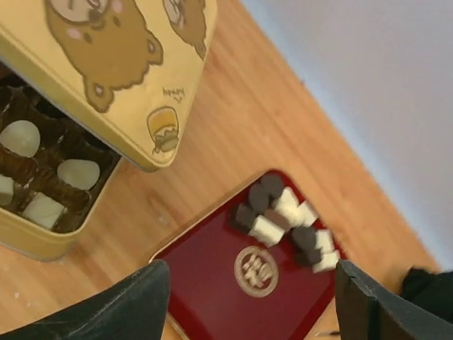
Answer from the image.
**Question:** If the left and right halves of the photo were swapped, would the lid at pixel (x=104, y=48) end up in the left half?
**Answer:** no

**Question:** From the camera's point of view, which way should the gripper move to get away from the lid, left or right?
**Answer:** right

